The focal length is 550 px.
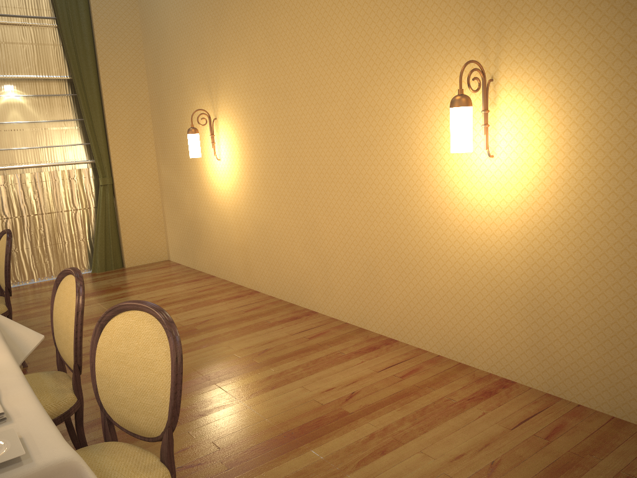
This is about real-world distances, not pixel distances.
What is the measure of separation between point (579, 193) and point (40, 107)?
5.88 meters

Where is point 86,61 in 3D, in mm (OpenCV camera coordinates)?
(-2676, -2038, 6353)

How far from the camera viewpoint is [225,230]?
18.9 feet

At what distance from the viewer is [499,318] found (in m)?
3.18

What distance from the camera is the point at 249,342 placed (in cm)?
405

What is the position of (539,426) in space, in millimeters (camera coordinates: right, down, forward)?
(1075, 911, 2688)

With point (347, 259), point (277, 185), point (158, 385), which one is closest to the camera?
point (158, 385)

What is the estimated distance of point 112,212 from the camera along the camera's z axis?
672 centimetres

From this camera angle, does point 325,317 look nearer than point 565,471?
No

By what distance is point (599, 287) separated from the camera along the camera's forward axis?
8.80ft

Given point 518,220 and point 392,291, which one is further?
point 392,291

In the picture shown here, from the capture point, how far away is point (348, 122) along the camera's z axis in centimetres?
395

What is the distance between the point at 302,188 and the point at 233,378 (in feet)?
5.64

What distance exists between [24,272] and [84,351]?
282cm

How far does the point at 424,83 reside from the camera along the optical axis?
3336mm

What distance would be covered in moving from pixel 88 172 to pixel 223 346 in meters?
3.72

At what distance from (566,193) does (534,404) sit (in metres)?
1.11

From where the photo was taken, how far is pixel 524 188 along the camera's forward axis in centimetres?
291

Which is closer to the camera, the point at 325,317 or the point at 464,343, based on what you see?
the point at 464,343

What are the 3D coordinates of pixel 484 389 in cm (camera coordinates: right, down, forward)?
(93, 85, 309)

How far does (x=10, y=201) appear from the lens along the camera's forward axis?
6.17 metres

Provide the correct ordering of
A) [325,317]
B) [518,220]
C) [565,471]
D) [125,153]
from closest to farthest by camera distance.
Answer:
[565,471]
[518,220]
[325,317]
[125,153]

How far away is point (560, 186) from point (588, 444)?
1.22 metres
